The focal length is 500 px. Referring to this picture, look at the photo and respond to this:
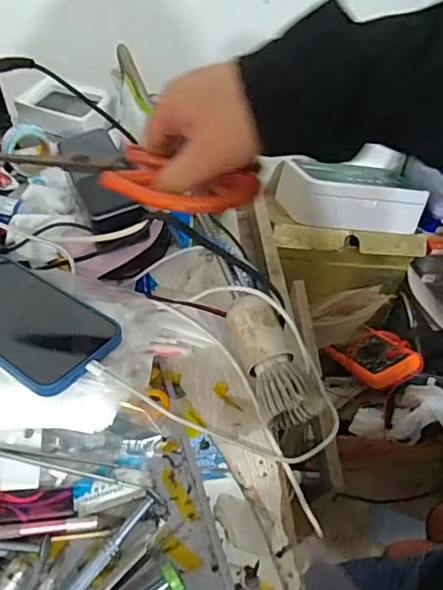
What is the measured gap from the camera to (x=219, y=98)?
1.002ft

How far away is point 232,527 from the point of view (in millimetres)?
323

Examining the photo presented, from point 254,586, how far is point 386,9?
855mm

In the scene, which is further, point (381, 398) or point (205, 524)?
point (381, 398)

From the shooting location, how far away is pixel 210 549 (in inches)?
12.19

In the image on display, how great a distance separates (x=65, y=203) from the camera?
1.617 feet

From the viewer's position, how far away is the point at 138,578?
29.9 centimetres

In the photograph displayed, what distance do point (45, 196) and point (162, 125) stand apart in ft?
0.644

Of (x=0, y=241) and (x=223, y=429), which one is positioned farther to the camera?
(x=0, y=241)

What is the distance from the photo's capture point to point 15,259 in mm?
457

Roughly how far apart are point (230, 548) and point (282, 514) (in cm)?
4.2

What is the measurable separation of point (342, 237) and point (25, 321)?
0.611m

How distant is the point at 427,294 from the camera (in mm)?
1021

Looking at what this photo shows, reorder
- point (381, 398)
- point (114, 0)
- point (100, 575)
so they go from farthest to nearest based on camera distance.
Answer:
point (381, 398), point (114, 0), point (100, 575)

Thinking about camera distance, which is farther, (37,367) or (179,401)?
(37,367)

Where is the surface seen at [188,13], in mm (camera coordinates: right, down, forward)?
(-55, -439, 808)

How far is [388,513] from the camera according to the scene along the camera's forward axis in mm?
1041

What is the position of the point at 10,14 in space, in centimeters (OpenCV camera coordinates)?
(-34.2, -45.3, 79.8)

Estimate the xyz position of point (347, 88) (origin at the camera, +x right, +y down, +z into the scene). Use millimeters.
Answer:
(79, -131, 342)

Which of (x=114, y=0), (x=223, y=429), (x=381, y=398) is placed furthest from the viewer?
(x=381, y=398)

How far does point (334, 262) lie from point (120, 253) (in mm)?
575

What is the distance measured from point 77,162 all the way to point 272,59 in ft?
0.477

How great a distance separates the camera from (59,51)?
84.9cm
